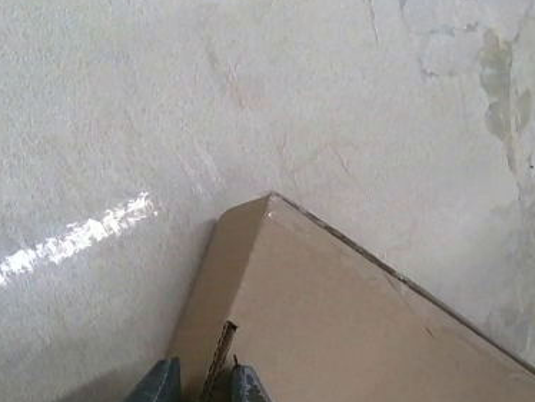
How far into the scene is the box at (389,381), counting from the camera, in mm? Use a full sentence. From the viewpoint of this photo, the box at (389,381) is 174 mm away.
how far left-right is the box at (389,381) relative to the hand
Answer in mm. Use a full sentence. The horizontal offset in the image from the tool tip to the box at (389,381) is 57 mm to the right.
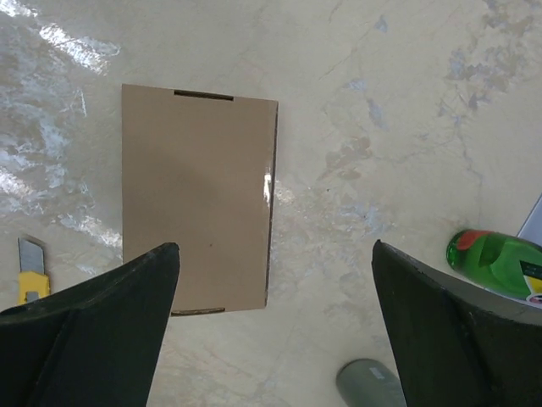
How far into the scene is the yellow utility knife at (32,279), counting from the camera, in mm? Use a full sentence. From the viewpoint of this photo, the yellow utility knife at (32,279) is 295 mm away.
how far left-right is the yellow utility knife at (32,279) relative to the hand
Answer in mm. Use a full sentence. The horizontal offset in the image from the tool tip to the yellow utility knife at (32,279) is 218 mm to the left.
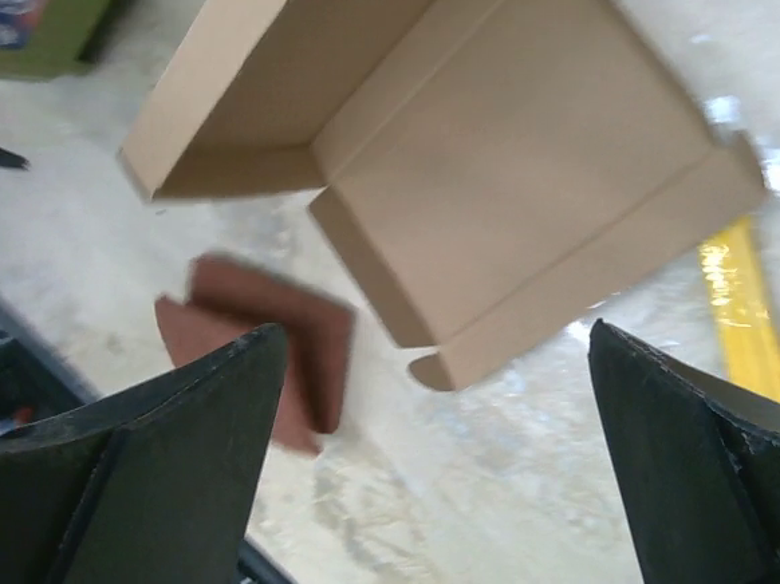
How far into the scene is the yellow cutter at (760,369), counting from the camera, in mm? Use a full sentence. From the viewpoint of this photo, the yellow cutter at (760,369) is 242 mm away.
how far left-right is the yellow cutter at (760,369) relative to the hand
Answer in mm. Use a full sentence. The horizontal offset in the image from the tool tip to the yellow cutter at (760,369) is 150 mm to the right.
